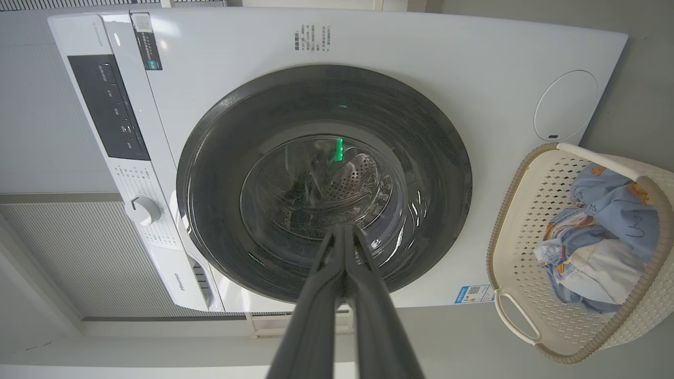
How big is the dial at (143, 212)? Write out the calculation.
True size ≈ 5.5 cm
Edge pixels: (134, 196), (151, 224)
Size in the image = √((151 − 134)² + (224 − 196)²) = 33 px
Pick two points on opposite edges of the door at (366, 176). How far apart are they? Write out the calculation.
True size ≈ 45.6 cm
Edge pixels: (178, 197), (469, 165)
Size in the image = √((469 − 178)² + (197 − 165)²) = 293 px
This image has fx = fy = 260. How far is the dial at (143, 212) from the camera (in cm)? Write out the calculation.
Distance = focal length × true size / size in the image = 260 × 5.5 / 33 = 43.3 cm
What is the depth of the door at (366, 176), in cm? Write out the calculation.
Distance = focal length × true size / size in the image = 260 × 45.6 / 293 = 40.5 cm
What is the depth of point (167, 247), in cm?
51.2
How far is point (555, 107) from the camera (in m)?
0.39
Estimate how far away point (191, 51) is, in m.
0.34
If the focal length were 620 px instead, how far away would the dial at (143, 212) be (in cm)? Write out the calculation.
Distance = focal length × true size / size in the image = 620 × 5.5 / 33 = 103.3 cm
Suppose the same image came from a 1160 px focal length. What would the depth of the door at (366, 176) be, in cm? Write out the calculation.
Distance = focal length × true size / size in the image = 1160 × 45.6 / 293 = 180.5 cm
